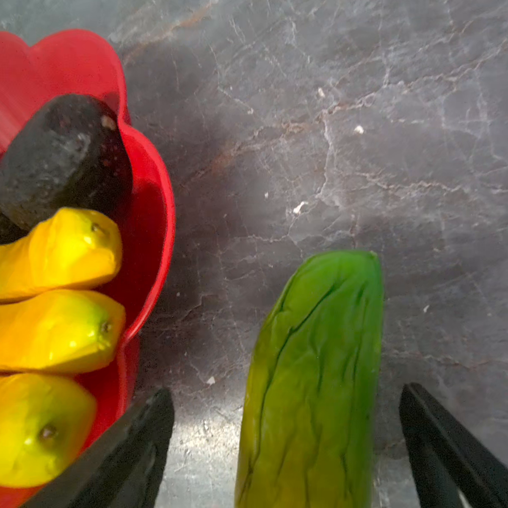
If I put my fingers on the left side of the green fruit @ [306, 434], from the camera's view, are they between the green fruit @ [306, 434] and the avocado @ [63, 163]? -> yes
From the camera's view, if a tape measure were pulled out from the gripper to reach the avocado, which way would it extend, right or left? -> left
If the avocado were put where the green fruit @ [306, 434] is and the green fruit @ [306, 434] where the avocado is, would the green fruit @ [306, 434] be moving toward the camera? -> no
